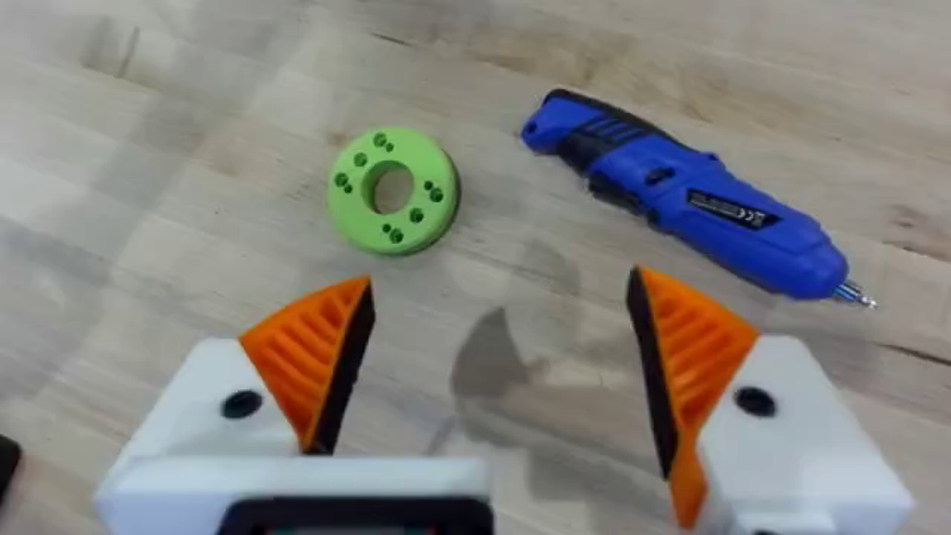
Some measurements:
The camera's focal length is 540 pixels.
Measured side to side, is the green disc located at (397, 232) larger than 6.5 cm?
yes
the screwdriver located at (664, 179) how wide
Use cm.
My estimate is 5 cm.
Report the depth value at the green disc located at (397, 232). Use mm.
Maybe 369 mm.
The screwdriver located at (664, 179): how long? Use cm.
23 cm, roughly.
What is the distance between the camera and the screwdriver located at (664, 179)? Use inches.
It's 13 in away.
